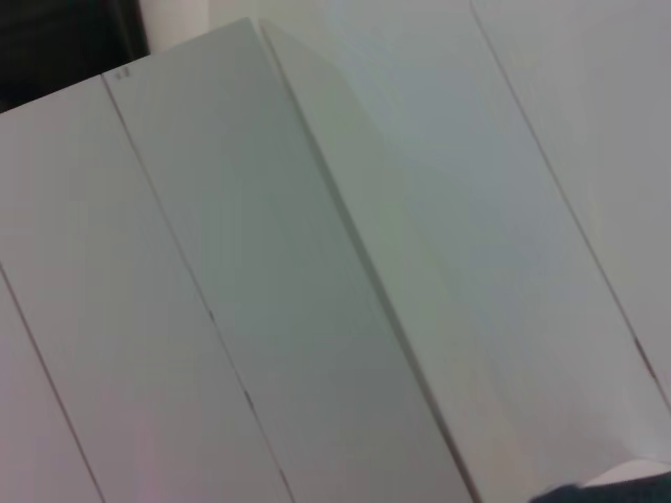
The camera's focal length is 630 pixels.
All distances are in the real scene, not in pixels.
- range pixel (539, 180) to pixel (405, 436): 82 centimetres.
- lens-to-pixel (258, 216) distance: 134 centimetres.
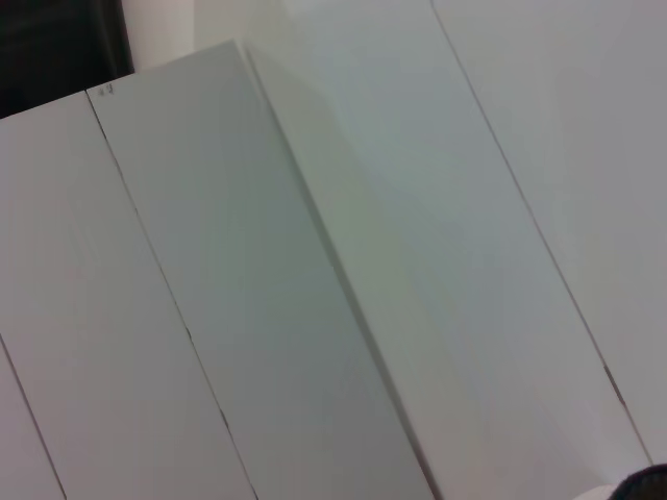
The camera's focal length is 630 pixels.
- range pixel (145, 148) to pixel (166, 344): 41 centimetres.
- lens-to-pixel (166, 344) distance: 131 centimetres.
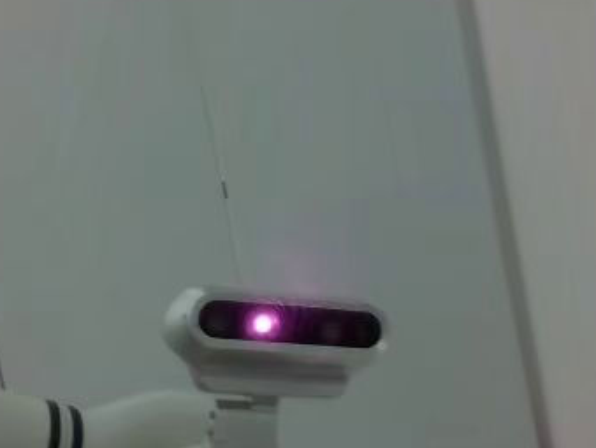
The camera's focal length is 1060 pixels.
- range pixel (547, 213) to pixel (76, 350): 65 centimetres.
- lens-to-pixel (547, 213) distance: 122 centimetres.
